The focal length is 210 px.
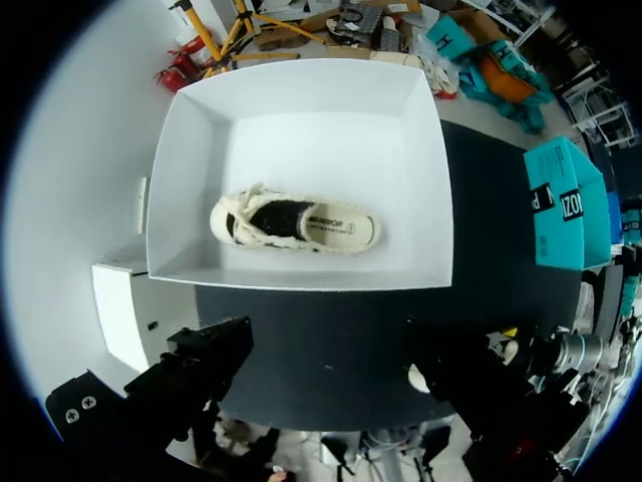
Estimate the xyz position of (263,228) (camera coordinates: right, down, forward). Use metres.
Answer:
(-0.090, -0.026, 0.290)

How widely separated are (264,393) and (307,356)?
0.143m

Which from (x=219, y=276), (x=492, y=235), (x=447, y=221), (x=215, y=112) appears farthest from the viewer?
(x=492, y=235)

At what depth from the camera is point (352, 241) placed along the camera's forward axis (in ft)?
1.030

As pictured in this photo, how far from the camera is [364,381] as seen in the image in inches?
13.58

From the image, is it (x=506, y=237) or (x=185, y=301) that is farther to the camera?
(x=185, y=301)

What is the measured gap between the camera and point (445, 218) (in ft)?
0.690

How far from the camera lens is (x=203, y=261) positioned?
0.347 metres

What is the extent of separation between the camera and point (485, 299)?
33.7 cm

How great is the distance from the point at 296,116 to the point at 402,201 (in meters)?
0.248

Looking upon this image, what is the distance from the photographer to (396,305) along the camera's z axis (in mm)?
342

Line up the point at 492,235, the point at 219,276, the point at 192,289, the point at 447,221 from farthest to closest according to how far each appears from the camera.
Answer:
the point at 192,289 → the point at 492,235 → the point at 219,276 → the point at 447,221

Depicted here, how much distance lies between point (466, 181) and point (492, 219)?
0.316 feet

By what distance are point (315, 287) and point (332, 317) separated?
0.525ft

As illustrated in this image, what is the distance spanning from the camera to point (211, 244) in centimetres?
34.7

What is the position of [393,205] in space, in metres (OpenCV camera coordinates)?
(0.111, -0.070, 0.339)

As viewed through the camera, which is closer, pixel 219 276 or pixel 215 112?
pixel 219 276

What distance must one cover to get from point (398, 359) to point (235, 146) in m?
0.507

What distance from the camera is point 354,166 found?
13.36 inches

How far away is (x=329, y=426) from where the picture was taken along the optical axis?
13.81 inches

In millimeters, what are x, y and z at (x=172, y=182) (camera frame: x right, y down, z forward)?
(-240, -100, 252)

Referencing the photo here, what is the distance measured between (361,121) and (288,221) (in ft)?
0.771

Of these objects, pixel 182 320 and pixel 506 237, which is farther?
pixel 182 320
